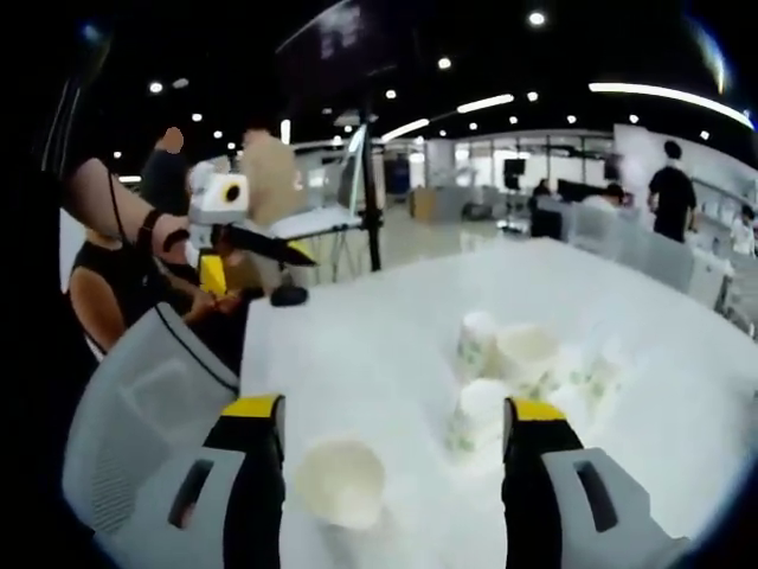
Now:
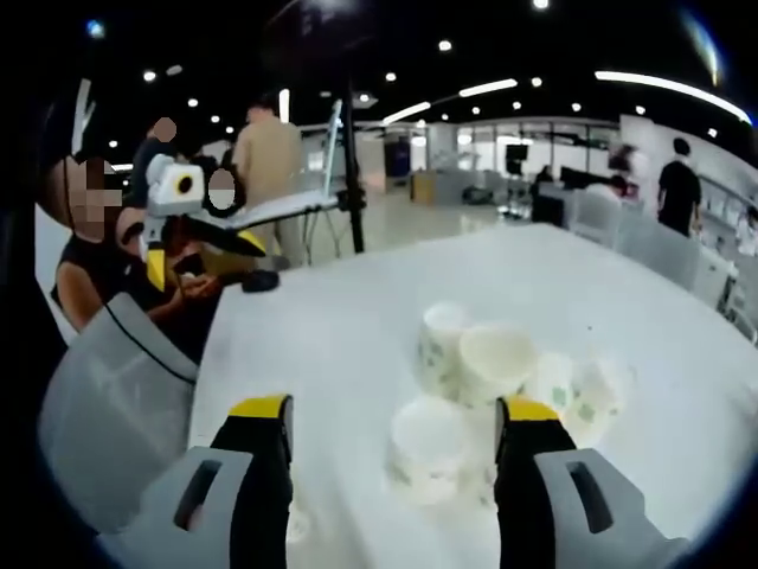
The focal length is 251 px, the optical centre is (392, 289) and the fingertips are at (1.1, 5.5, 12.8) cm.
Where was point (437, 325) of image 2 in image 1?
[479, 326]
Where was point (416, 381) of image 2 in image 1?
[455, 377]
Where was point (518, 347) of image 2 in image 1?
[546, 341]
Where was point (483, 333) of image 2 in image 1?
[516, 332]
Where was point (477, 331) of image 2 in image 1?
[511, 330]
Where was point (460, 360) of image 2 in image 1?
[498, 354]
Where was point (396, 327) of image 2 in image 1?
[431, 333]
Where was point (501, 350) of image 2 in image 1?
[534, 344]
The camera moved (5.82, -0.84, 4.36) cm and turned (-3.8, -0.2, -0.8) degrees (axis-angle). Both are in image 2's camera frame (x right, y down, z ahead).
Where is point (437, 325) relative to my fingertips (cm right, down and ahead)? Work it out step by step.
Match in image 1: (479, 326)
Lens distortion: too large to triangulate
Depth ≈ 24.0 cm
Right of the camera = (x − centre x) × depth ÷ focal length = (437 − 392) × 24.0 ÷ 251 = 4.3 cm
Down from the camera = (y − centre y) × depth ÷ focal length = (325 − 289) × 24.0 ÷ 251 = 3.4 cm
From the fingertips = (right, down, depth) − fingertips = (4.3, 3.4, 24.0) − (1.1, 5.5, 12.8) = (3.2, -2.1, 11.2) cm
Would the fingertips close on that exact spot? no
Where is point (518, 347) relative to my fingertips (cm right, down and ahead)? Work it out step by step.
Match in image 1: (546, 341)
Lens distortion: too large to triangulate
Depth ≈ 20.3 cm
Right of the camera ≈ 11.4 cm
Down from the camera ≈ 5.3 cm
From the fingertips = (right, down, depth) − fingertips = (11.4, 5.3, 20.3) − (1.1, 5.5, 12.8) = (10.3, -0.2, 7.5) cm
Would the fingertips close on that exact spot? no
